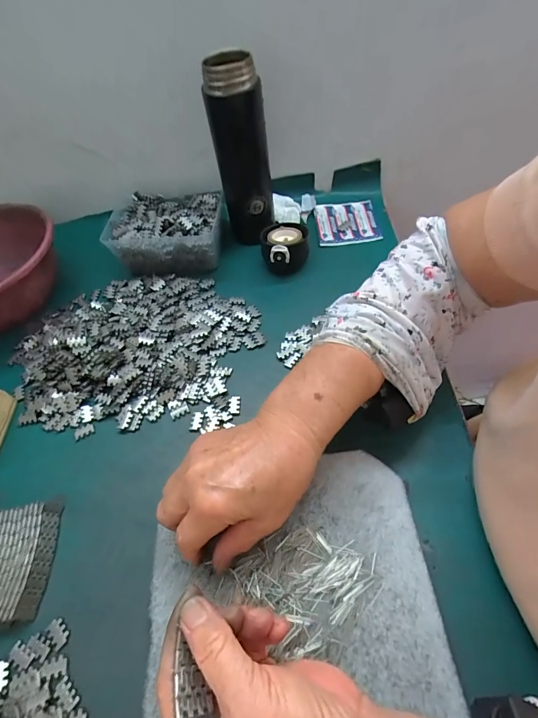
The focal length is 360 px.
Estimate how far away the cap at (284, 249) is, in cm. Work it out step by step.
Edges: (284, 223), (284, 276)
Real size ≈ 6.9 cm
Apparent size = 276 − 223 = 53 px
Depth = focal length × real size / apparent size = 360 × 6.9 / 53 = 46.9 cm
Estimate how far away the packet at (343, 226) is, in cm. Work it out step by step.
Edges: (316, 226), (375, 220)
Real size ≈ 8.5 cm
Apparent size = √((375 − 316)² + (226 − 220)²) = 59 px
Depth = focal length × real size / apparent size = 360 × 8.5 / 59 = 51.9 cm
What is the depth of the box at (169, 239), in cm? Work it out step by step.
Edges: (100, 236), (221, 236)
Real size ≈ 17.2 cm
Apparent size = 221 − 100 = 121 px
Depth = focal length × real size / apparent size = 360 × 17.2 / 121 = 51.2 cm
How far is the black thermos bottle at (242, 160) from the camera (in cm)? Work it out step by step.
Edges: (223, 50), (258, 243)
Real size ≈ 24.3 cm
Apparent size = √((258 − 223)² + (243 − 50)²) = 196 px
Depth = focal length × real size / apparent size = 360 × 24.3 / 196 = 44.6 cm
